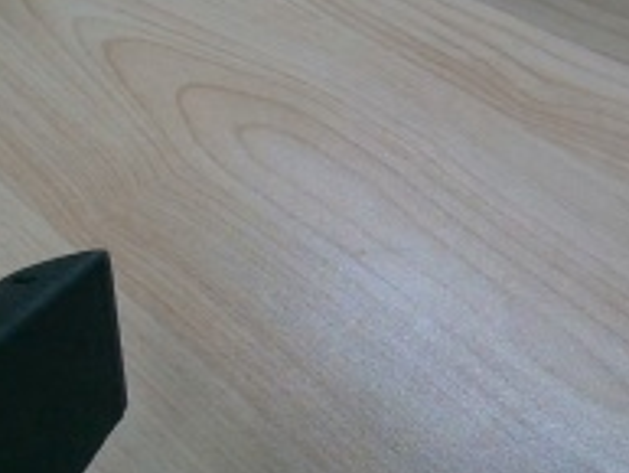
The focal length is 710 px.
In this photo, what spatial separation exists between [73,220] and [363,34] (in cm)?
10.5

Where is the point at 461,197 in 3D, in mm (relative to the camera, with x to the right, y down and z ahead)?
(36, -10, 171)

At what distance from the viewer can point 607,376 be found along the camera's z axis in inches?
5.36

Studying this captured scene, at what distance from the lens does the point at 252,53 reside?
0.704 feet

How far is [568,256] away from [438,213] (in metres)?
0.03

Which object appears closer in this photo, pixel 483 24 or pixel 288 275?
pixel 288 275

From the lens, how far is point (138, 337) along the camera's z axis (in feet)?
0.49

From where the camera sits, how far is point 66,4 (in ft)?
0.77

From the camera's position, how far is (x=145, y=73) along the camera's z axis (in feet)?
0.69

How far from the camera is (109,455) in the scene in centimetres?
13.2

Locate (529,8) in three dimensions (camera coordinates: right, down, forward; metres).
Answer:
(0.072, -0.077, 0.229)

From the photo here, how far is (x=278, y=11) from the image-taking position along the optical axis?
230 millimetres

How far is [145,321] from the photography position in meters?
0.15

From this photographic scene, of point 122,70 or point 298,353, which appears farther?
point 122,70

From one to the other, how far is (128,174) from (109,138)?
0.01m

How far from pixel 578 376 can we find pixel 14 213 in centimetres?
13.2

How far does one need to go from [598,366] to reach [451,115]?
0.08 m

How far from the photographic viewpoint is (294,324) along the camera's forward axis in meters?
0.15

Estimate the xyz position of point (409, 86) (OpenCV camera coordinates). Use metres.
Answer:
(0.028, -0.043, 0.202)

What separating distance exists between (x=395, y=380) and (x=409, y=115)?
0.08 meters
